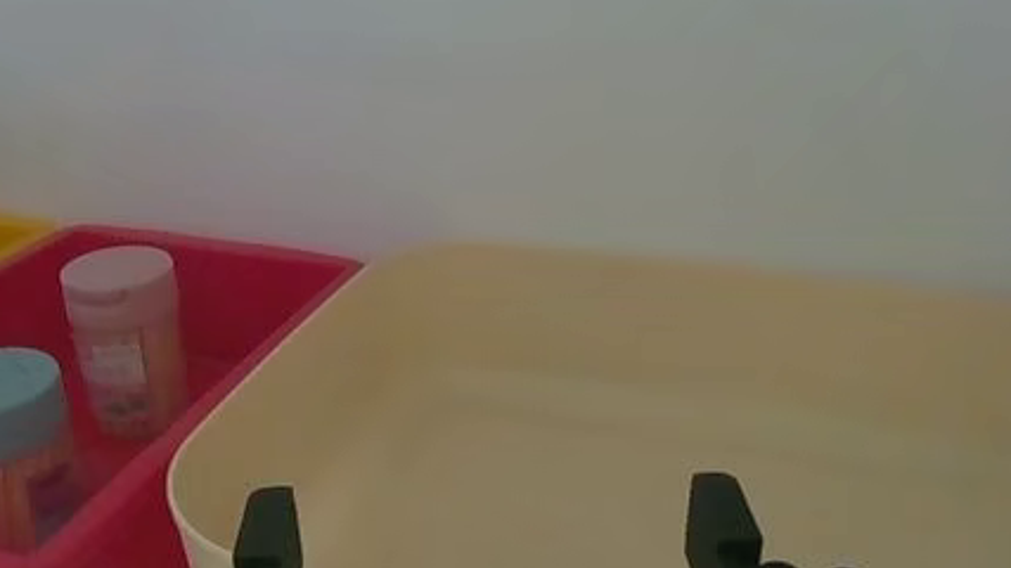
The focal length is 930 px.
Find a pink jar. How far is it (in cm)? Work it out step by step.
Position in the image: (117, 289)
Opposite edges: (80, 350), (178, 334)
Span in pixels = √((178 - 80)² + (350 - 334)²) = 99 px
Actual span ≈ 4.3 cm
Depth = focal length × actual span / span in pixels = 930 × 4.3 / 99 = 40.4 cm
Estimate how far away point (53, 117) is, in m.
0.51
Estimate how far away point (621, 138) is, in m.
0.43
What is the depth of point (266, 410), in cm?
35.3
